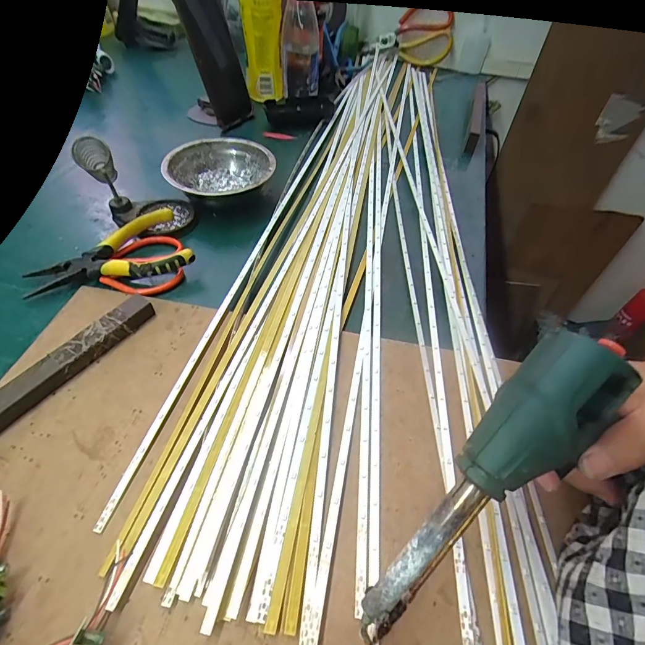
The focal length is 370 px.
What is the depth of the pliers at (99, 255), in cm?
35.8
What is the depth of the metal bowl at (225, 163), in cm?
45.0
